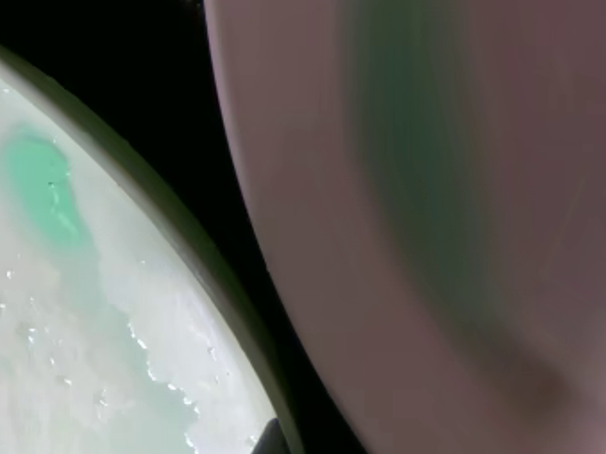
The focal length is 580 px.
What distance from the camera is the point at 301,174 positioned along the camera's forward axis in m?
0.08

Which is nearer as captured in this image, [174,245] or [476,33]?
[476,33]

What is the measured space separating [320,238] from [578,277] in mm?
35

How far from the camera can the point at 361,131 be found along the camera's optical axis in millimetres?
78

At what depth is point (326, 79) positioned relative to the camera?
0.255 ft

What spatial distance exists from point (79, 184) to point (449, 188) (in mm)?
58

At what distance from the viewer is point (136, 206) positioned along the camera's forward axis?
9.2 centimetres

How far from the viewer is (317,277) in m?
0.08

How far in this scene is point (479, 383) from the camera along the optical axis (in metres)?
0.08

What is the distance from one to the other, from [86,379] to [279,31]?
73mm

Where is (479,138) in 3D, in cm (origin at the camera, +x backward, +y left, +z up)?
(-7.5, -2.3, 1.1)

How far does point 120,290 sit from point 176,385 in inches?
0.77

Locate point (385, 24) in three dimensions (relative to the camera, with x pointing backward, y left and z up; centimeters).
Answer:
(-7.4, -1.0, 2.5)

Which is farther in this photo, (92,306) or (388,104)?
(92,306)

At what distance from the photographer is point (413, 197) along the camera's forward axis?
0.08 m

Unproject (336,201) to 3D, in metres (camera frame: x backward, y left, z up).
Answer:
(-0.081, -0.005, 0.004)

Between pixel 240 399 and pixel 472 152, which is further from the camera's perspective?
pixel 240 399

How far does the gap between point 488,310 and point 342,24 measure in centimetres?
4.3

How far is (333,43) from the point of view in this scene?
0.08 m

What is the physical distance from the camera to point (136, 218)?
0.306 feet
